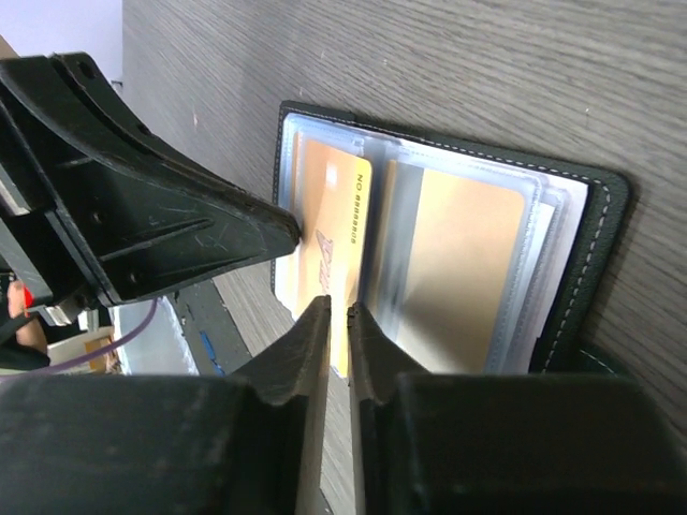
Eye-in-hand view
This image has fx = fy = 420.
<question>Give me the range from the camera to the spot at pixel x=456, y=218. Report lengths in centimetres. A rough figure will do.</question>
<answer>Roughly 12 centimetres from the viewpoint.</answer>
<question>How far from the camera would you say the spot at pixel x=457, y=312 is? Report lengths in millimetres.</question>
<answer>Maybe 126 millimetres.</answer>
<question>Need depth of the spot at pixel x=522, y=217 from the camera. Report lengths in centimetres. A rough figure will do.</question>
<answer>The spot at pixel x=522, y=217 sits about 11 centimetres away.</answer>
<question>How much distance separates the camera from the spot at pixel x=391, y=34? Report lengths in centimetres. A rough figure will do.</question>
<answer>That's 15 centimetres.</answer>
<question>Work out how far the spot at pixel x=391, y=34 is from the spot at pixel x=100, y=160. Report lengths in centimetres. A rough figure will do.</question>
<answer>Around 11 centimetres, point to point.</answer>
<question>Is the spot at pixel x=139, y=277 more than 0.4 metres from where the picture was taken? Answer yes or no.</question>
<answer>No</answer>
